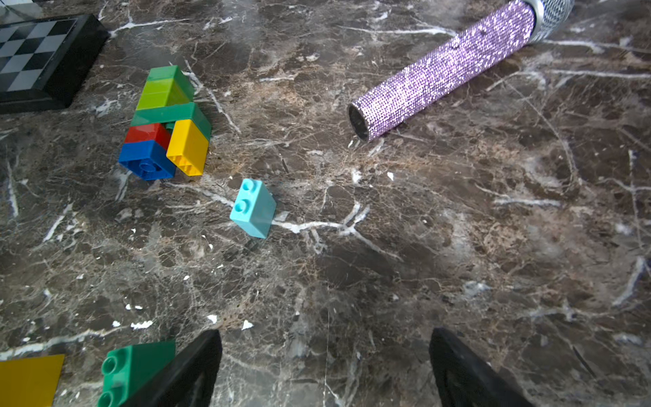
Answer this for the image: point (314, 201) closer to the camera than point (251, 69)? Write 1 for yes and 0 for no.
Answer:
1
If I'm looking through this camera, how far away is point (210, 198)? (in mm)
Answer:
218 mm.
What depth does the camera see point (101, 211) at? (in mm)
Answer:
226 mm.
